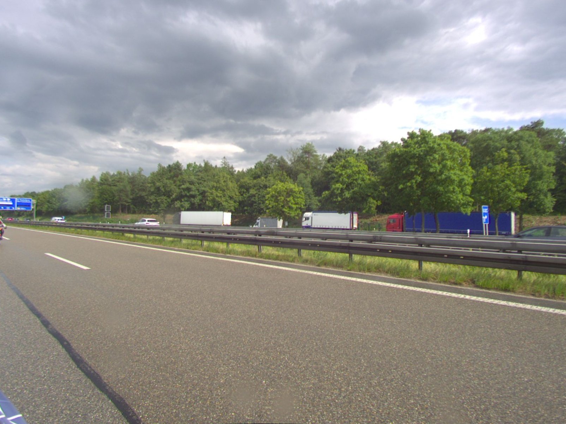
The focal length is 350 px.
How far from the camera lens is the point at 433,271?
324 inches

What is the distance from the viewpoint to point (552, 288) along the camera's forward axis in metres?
6.44

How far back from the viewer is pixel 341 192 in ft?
138

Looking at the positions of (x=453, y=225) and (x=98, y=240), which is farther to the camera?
(x=453, y=225)

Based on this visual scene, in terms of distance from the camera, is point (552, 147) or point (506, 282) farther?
point (552, 147)

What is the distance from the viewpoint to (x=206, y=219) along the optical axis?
258 ft

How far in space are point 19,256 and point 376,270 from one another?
1333cm

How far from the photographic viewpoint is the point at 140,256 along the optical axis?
13029 millimetres

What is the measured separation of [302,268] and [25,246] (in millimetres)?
16206

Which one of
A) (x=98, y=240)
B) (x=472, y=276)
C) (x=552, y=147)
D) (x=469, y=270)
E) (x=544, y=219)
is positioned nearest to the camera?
(x=472, y=276)

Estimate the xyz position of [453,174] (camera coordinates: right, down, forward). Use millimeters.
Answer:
(16216, -3498, 34493)

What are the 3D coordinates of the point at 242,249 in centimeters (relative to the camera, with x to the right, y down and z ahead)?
(-184, 164, 1573)

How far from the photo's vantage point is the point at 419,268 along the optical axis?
8978mm

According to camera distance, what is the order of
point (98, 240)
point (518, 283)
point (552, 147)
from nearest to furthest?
point (518, 283)
point (98, 240)
point (552, 147)

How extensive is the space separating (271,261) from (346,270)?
283 centimetres

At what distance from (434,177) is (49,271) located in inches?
1568

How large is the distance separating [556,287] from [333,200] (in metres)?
36.0

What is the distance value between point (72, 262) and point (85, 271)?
2.74 metres

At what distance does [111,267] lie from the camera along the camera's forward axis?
33.5 ft

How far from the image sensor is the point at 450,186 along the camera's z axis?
112 ft

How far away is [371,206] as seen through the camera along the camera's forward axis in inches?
2795

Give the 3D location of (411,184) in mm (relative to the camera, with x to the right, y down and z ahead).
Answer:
(12510, -2611, 35168)
